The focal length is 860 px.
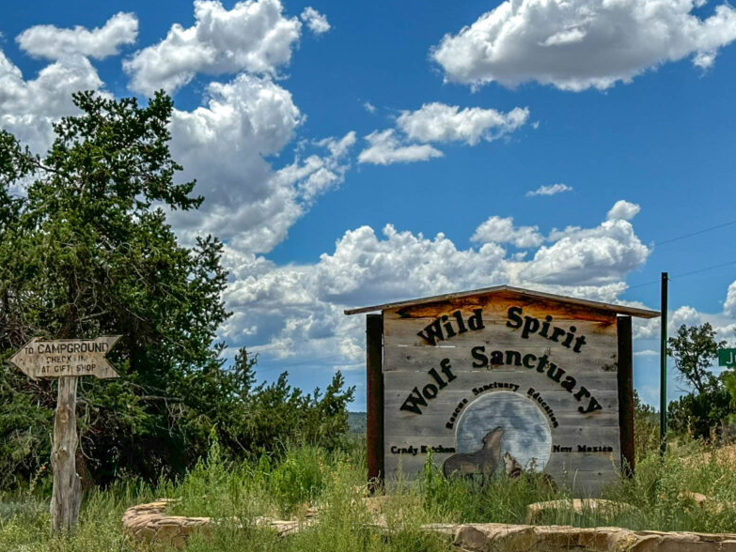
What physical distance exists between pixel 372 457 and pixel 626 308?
3.23 metres

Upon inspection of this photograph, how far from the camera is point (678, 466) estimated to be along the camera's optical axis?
8.28 metres

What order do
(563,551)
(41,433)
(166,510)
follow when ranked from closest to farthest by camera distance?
(563,551) < (166,510) < (41,433)

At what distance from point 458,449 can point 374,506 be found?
1.80 meters

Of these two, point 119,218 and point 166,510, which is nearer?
point 166,510

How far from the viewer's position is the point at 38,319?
13158 mm

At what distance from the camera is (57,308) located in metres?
12.8

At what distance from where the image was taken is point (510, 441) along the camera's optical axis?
9237 millimetres

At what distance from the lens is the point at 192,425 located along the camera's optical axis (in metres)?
13.1

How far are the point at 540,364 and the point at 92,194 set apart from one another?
896cm

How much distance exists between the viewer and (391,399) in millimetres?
9227

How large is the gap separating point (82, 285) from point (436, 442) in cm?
661

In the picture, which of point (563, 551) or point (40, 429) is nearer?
point (563, 551)

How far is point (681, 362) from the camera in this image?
28.5m

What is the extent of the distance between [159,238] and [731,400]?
17.8 m

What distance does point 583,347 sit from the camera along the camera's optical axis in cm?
951

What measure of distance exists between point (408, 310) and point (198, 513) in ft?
10.0

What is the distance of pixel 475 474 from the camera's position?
902 cm

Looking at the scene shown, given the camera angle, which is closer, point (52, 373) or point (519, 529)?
point (519, 529)

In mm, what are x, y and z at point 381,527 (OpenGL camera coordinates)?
(101, -1922, -6550)

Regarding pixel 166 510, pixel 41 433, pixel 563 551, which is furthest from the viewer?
pixel 41 433

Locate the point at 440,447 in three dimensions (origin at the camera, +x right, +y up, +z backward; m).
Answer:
(0.77, -1.83, -9.18)

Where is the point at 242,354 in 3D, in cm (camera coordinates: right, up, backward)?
(-208, -131, -1431)
